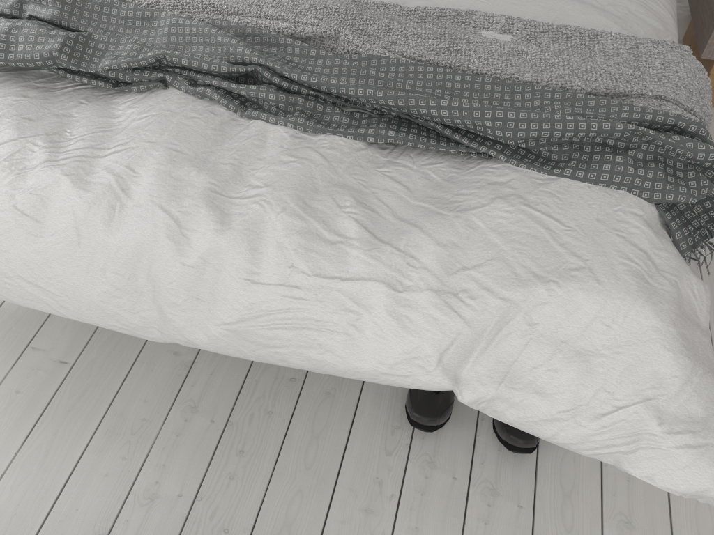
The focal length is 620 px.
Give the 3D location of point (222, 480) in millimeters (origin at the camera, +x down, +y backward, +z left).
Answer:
(472, -1371, 299)

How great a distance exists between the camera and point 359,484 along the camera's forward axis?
4.49ft

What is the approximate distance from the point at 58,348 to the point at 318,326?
2.75 feet

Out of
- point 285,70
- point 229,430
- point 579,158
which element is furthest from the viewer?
point 229,430

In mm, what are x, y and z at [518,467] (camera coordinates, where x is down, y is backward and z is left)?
(453, -1403, -366)

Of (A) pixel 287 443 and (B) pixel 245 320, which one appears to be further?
(A) pixel 287 443

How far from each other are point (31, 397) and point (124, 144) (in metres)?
0.68

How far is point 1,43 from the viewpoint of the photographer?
1.42 metres

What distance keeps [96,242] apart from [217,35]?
1.87 ft

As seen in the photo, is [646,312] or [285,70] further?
[285,70]

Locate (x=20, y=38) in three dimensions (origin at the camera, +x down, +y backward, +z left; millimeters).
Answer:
(-529, -1429, 778)

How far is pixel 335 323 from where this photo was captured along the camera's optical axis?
112 cm

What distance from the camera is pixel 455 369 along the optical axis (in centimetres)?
111

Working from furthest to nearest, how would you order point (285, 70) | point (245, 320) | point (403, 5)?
point (403, 5)
point (285, 70)
point (245, 320)

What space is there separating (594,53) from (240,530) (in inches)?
53.5

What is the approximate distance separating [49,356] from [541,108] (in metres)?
1.33

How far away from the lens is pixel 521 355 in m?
1.11

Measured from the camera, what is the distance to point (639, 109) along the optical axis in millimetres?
1250

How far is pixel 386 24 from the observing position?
1.54 meters

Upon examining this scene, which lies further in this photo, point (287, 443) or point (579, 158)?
point (287, 443)

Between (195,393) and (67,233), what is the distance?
509 millimetres

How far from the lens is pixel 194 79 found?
55.5 inches

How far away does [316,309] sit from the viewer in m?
1.12
